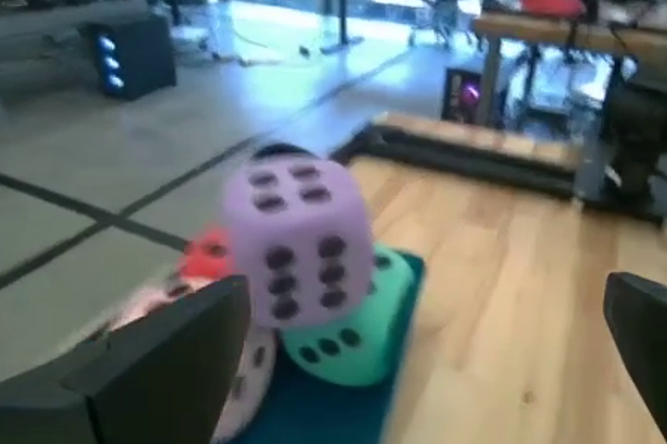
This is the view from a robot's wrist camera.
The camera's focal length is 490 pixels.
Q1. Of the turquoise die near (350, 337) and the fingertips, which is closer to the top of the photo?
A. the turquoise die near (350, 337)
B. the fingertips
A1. B

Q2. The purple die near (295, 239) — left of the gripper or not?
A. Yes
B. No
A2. A

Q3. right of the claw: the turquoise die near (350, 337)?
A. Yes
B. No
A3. B

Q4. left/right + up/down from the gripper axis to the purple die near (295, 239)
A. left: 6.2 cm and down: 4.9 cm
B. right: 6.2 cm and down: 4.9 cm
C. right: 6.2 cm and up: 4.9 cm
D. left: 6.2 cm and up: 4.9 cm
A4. A

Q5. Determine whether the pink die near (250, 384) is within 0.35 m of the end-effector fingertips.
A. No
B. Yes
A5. B

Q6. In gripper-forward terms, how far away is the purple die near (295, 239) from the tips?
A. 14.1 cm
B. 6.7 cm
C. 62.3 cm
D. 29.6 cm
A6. A

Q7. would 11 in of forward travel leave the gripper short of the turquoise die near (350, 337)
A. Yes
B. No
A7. B

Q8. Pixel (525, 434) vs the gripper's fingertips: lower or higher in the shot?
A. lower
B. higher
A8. A

